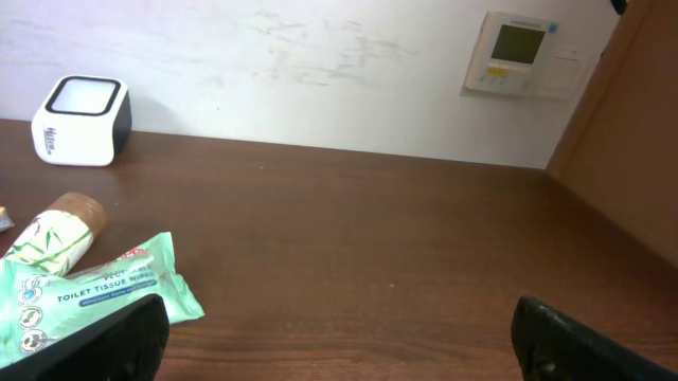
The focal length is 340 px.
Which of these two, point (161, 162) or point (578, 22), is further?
point (578, 22)

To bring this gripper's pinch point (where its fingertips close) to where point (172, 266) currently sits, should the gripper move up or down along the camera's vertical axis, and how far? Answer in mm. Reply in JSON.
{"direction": "down", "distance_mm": 31}

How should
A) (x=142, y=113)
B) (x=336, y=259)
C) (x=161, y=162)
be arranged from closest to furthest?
(x=336, y=259) → (x=161, y=162) → (x=142, y=113)

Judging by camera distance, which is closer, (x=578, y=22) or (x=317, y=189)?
(x=317, y=189)

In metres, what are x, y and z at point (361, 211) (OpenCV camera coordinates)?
(0.036, 0.030, 0.474)

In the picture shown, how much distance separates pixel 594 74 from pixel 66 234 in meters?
0.869

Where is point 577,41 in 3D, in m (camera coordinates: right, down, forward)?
(0.449, -0.274, 0.632)

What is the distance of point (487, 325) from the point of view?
32.8cm

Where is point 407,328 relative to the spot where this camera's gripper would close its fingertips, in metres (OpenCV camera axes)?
(0.065, 0.091, 0.215)

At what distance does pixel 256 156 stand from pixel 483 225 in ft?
1.205

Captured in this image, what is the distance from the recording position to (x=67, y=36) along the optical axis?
0.506 m

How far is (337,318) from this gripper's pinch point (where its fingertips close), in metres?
0.227

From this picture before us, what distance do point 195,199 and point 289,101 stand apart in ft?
0.839

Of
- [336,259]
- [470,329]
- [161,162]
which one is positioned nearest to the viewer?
[470,329]

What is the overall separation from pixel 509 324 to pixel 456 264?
0.087m

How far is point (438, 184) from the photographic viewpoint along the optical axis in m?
0.588

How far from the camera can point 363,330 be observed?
300mm

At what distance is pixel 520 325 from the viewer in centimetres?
9.1

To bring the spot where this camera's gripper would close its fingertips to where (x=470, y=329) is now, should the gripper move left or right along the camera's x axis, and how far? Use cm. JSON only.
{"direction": "right", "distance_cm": 12.6}

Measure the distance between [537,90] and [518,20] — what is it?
0.145 meters

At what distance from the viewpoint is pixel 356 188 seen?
528 mm

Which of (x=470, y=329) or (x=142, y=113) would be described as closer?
(x=470, y=329)

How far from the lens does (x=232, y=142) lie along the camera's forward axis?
605 millimetres

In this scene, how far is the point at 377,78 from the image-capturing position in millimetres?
607

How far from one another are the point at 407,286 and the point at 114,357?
1.032 ft

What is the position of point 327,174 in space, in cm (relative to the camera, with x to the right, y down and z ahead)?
(-1.3, -2.4, 55.7)

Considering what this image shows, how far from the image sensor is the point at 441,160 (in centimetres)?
69.2
